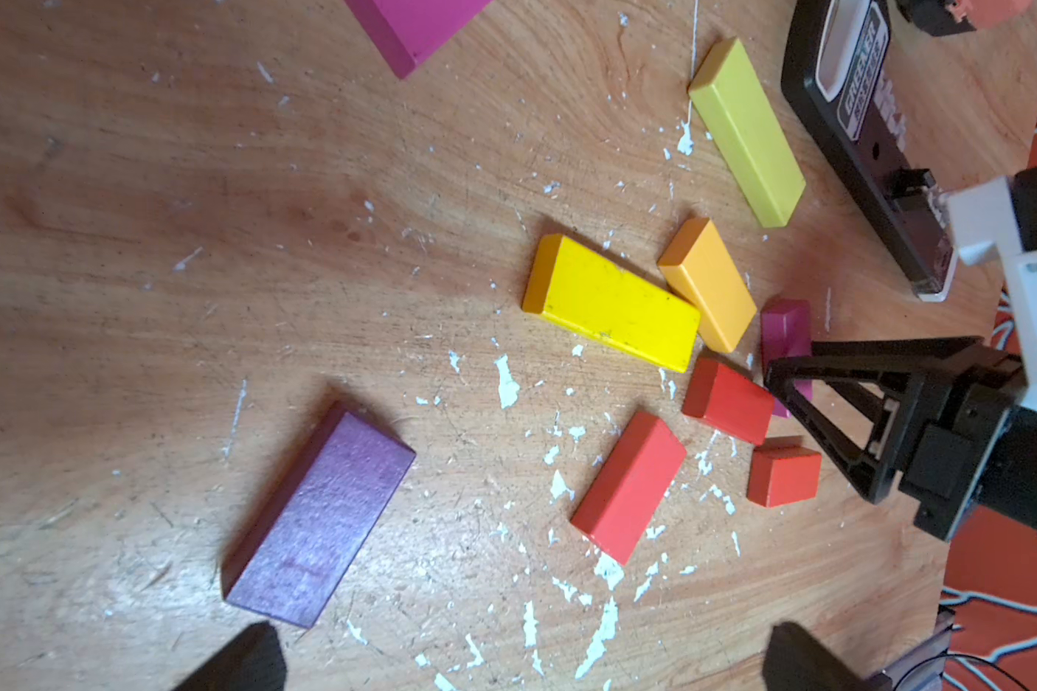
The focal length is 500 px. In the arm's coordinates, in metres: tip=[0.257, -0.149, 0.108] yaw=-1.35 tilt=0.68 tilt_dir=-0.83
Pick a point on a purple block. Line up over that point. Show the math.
Purple block: at (318, 519)
Where the gripper would land: (380, 504)
Offset right in the picture ≈ -0.018 m
Offset up in the picture ≈ 0.000 m
Picture right, in the arm's axes = (cos(yaw), sin(yaw)) = (cos(-1.35), sin(-1.35)) = (0.219, -0.976)
Picture up, in the arm's axes = (-sin(yaw), cos(yaw)) = (0.976, 0.219)
Move = offset right × picture right + offset up × picture up = -0.018 × (0.219, -0.976) + 0.000 × (0.976, 0.219) = (-0.004, 0.018) m
New position = tip + move = (0.257, -0.149) + (-0.004, 0.018) = (0.253, -0.131) m
Length of the move = √((-0.004)² + 0.018²) = 0.018 m
Lined up before moving (within 0.02 m)? 0.018 < 0.02, so yes
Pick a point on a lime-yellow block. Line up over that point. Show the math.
Lime-yellow block: at (747, 133)
Where the gripper would land: (380, 504)
Offset right in the picture ≈ 0.182 m
Offset up in the picture ≈ 0.131 m
Picture right, in the arm's axes = (cos(yaw), sin(yaw)) = (cos(-1.35), sin(-1.35)) = (0.219, -0.976)
Picture up, in the arm's axes = (-sin(yaw), cos(yaw)) = (0.976, 0.219)
Move = offset right × picture right + offset up × picture up = 0.182 × (0.219, -0.976) + 0.131 × (0.976, 0.219) = (0.168, -0.149) m
New position = tip + move = (0.257, -0.149) + (0.168, -0.149) = (0.425, -0.298) m
Length of the move = √(0.168² + (-0.149)²) = 0.225 m
Lined up before moving (within 0.02 m)? 0.225 ≥ 0.02, so no
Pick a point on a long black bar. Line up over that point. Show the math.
Long black bar: at (855, 130)
Where the gripper would land: (380, 504)
Offset right in the picture ≈ 0.289 m
Offset up in the picture ≈ 0.148 m
Picture right, in the arm's axes = (cos(yaw), sin(yaw)) = (cos(-1.35), sin(-1.35)) = (0.219, -0.976)
Picture up, in the arm's axes = (-sin(yaw), cos(yaw)) = (0.976, 0.219)
Move = offset right × picture right + offset up × picture up = 0.289 × (0.219, -0.976) + 0.148 × (0.976, 0.219) = (0.208, -0.250) m
New position = tip + move = (0.257, -0.149) + (0.208, -0.250) = (0.465, -0.399) m
Length of the move = √(0.208² + (-0.250)²) = 0.325 m
Lined up before moving (within 0.02 m)? 0.325 ≥ 0.02, so no
